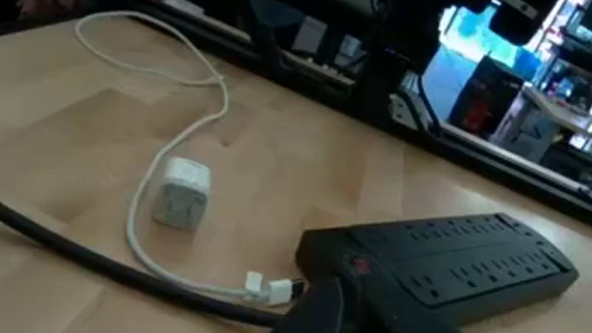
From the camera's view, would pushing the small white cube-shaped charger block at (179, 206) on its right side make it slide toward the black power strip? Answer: no
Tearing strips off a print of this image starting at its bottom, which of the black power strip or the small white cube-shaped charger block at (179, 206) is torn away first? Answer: the black power strip
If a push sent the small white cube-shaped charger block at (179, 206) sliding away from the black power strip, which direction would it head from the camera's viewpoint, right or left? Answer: left
